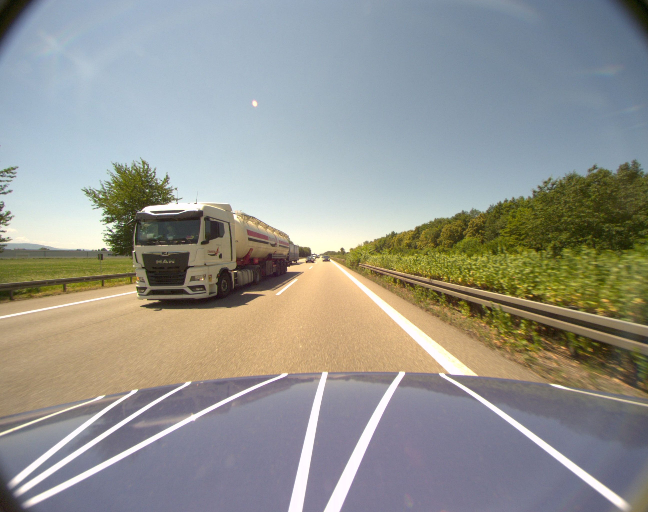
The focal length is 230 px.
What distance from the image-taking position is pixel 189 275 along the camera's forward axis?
746 cm

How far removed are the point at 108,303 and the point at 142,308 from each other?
2804 mm

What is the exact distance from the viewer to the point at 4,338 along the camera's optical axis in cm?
515

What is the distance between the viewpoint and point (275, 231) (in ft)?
56.2

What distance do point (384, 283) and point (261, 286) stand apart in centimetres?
680

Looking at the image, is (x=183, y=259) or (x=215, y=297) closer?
(x=183, y=259)

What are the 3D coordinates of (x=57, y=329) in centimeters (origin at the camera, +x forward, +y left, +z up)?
(567, 668, -178)

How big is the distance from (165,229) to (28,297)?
27.7 ft

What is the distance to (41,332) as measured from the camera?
18.1 ft

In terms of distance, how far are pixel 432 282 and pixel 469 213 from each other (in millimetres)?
78866

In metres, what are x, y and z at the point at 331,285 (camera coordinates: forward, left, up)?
(12.26, -0.32, -1.47)

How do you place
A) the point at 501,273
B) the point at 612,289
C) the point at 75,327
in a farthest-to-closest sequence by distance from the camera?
1. the point at 75,327
2. the point at 501,273
3. the point at 612,289

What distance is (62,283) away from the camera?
11538mm

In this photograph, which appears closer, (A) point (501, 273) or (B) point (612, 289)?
(B) point (612, 289)

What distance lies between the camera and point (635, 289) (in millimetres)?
2810

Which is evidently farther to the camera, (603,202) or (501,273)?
(603,202)

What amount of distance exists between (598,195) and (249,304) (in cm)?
3940

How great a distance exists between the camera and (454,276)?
584 centimetres

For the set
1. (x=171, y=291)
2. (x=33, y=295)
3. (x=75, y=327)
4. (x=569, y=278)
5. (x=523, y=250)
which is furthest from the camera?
(x=523, y=250)

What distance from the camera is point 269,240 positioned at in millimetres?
15134

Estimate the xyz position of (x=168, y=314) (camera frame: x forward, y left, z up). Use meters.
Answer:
(6.95, 4.80, -1.71)

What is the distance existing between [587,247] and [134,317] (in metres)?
46.4

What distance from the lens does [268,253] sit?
15365 mm
